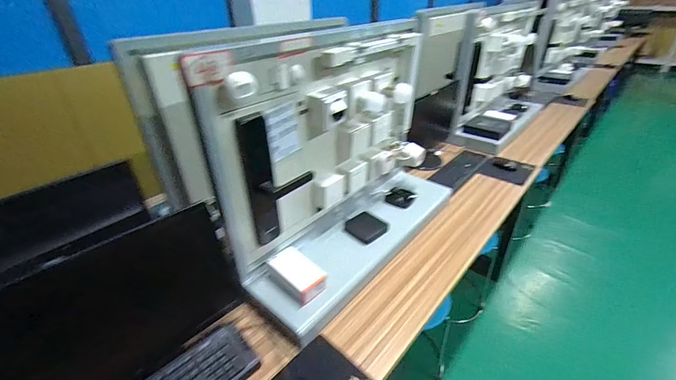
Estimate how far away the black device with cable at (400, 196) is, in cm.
120.6
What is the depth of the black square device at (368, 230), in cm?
106.7
